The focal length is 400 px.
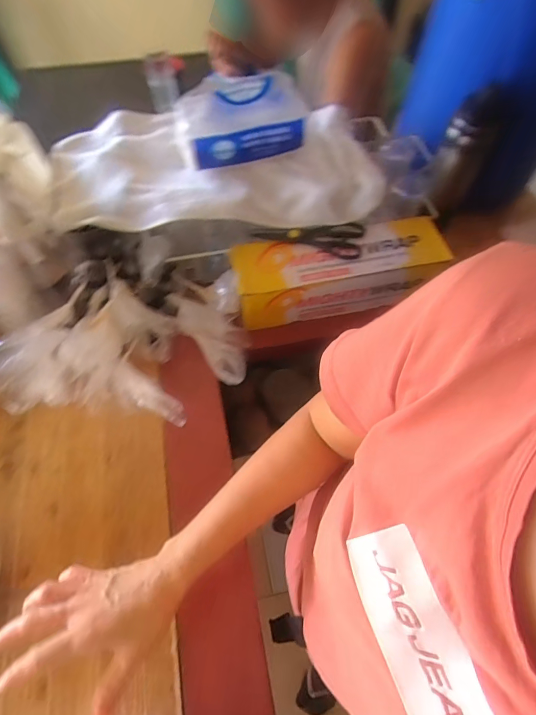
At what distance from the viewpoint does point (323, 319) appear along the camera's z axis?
73.8cm

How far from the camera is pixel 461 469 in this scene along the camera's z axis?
8.36 inches

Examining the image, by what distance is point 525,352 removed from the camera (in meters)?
0.190

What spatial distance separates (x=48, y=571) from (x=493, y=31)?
3.703 feet

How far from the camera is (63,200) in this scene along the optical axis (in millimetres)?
718

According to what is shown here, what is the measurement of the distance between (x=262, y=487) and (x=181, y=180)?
0.505 m

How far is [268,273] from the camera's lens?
0.651 meters

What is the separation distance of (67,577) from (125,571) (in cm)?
6.3

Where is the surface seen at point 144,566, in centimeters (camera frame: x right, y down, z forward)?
(-12.0, 20.2, 38.8)

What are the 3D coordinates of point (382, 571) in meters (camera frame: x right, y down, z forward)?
(0.069, 0.129, 0.242)

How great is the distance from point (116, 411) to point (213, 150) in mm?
432

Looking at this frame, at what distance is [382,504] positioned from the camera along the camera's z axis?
0.250m

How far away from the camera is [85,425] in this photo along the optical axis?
2.005ft

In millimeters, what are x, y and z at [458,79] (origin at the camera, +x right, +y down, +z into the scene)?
(398, -581, 838)

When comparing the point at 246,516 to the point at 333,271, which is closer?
the point at 246,516

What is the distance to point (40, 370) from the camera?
0.579 m

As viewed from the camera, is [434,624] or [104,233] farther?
[104,233]

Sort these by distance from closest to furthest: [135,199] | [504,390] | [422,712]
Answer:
1. [504,390]
2. [422,712]
3. [135,199]

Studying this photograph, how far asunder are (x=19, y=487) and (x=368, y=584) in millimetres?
524

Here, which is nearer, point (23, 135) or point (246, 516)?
point (246, 516)

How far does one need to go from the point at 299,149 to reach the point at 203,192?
18.2 centimetres

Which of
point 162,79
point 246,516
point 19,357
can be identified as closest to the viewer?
point 246,516

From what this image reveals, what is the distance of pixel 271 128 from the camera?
0.639 metres
